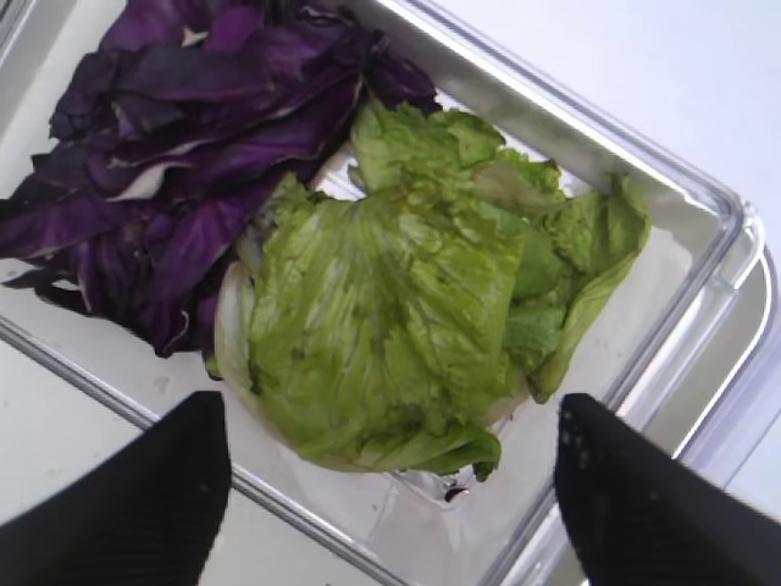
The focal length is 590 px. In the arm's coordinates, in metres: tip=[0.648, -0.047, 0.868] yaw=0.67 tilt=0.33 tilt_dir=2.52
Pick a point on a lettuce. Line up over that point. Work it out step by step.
Lettuce: at (403, 318)
Spot straight below the gripper: (409, 370)
Gap right in the picture ~ -0.003 m
Gap up in the picture ~ 0.016 m
Picture right, in the arm's axes = (cos(yaw), sin(yaw)) = (cos(0.67), sin(0.67)) = (0.784, 0.621)
Picture up, in the arm's axes = (-sin(yaw), cos(yaw)) = (-0.621, 0.784)
Move = gap right * picture right + gap up * picture up = -0.003 * (0.784, 0.621) + 0.016 * (-0.621, 0.784) = (-0.012, 0.011) m
New position = tip + move = (0.648, -0.047) + (-0.012, 0.011) = (0.636, -0.036) m
Distance to move = sqrt((-0.012)**2 + 0.011**2) = 0.016 m
Lined up to begin with (within 0.02 m)? 0.016 < 0.02, so yes
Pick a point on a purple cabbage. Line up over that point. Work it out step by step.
Purple cabbage: at (184, 145)
Spot straight below the gripper: (409, 370)
Gap right in the picture ~ -0.067 m
Gap up in the picture ~ 0.066 m
Picture right, in the arm's axes = (cos(yaw), sin(yaw)) = (cos(0.67), sin(0.67)) = (0.784, 0.621)
Picture up, in the arm's axes = (-sin(yaw), cos(yaw)) = (-0.621, 0.784)
Move = gap right * picture right + gap up * picture up = -0.067 * (0.784, 0.621) + 0.066 * (-0.621, 0.784) = (-0.094, 0.010) m
New position = tip + move = (0.648, -0.047) + (-0.094, 0.010) = (0.554, -0.037) m
Distance to move = sqrt((-0.094)**2 + 0.010**2) = 0.095 m
Lined up to begin with (within 0.02 m)? 0.095 >= 0.02, so no
